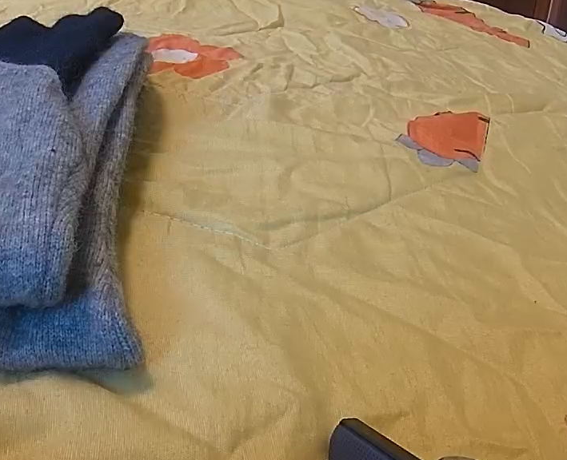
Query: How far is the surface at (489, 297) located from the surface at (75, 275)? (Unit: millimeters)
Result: 149
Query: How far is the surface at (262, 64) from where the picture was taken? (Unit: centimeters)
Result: 40.8
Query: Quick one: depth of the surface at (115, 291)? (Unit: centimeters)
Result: 15.9
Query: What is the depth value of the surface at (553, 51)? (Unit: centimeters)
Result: 63.5
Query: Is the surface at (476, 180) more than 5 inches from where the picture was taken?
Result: Yes.
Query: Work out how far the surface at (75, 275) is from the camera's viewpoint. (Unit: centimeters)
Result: 15.7
